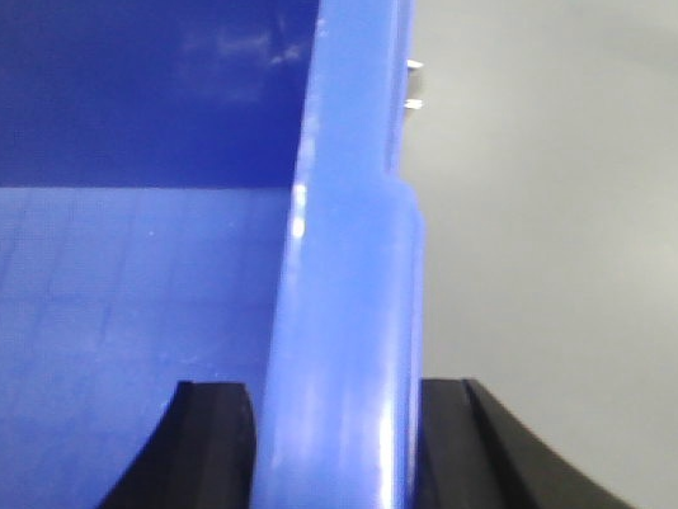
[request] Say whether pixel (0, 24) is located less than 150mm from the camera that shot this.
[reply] no
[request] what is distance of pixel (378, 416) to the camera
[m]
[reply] 0.094m
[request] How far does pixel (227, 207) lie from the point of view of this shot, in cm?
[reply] 31.0cm
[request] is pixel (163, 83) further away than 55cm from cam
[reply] no
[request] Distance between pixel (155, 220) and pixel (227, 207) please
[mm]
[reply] 37mm
